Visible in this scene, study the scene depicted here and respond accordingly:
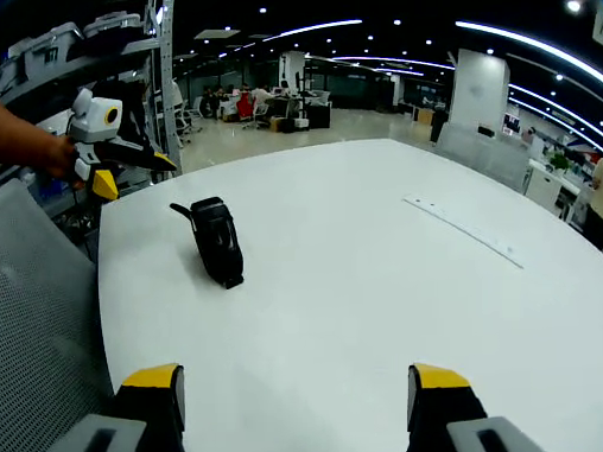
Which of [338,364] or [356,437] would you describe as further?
[338,364]

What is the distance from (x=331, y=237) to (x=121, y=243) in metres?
0.358

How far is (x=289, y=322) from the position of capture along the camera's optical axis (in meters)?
0.246

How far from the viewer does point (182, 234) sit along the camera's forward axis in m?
0.379

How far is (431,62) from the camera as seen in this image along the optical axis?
185.56 inches

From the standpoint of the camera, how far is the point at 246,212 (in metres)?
0.440

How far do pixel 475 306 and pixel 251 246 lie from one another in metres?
0.325

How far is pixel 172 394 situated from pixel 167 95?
1.120 m

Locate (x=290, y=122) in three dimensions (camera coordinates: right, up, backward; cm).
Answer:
(-20.6, 197.2, -449.2)

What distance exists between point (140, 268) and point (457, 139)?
129.5cm

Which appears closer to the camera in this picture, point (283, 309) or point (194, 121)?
point (283, 309)

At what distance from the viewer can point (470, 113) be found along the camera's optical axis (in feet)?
13.896

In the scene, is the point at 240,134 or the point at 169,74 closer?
the point at 169,74

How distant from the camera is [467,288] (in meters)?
0.287

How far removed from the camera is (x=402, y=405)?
0.164 meters

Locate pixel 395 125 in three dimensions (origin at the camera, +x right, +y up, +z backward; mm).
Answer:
(2115, 2317, -5075)

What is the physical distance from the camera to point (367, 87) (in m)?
5.618

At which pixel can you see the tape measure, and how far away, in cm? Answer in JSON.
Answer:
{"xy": [216, 241], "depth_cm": 27.8}
